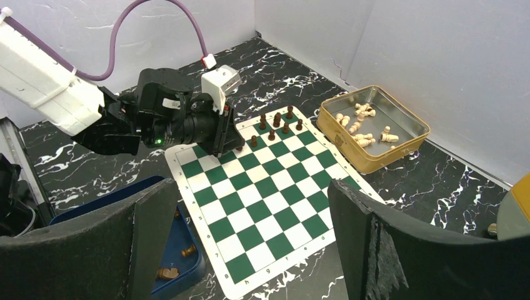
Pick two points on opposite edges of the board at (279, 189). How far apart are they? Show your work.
Physical size ≈ 33.1 cm
Opposite edges: (195, 226), (346, 161)
Size in pixels = √((346 - 195)² + (226 - 161)²) = 164 px
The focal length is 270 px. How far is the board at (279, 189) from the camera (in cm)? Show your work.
Distance from the camera = focal length × physical size / size in pixels = 270 × 33.1 / 164 = 54.5 cm
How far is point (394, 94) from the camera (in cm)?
67.2
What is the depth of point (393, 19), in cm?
59.2
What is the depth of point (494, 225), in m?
0.475
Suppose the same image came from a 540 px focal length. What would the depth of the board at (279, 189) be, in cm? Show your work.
Distance from the camera = focal length × physical size / size in pixels = 540 × 33.1 / 164 = 109.0 cm
